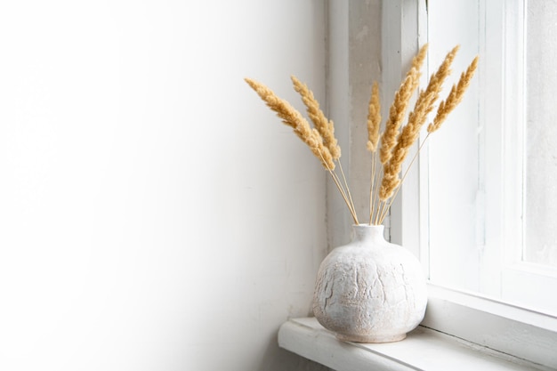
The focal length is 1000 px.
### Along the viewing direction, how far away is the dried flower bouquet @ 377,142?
140 cm

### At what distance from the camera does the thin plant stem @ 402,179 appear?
144 cm

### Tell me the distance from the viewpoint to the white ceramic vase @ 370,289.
135 cm

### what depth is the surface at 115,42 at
143 cm

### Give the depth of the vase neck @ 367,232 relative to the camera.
141 cm

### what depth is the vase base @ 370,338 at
138 cm

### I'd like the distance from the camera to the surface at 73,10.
140 cm

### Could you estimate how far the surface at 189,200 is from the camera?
149 cm

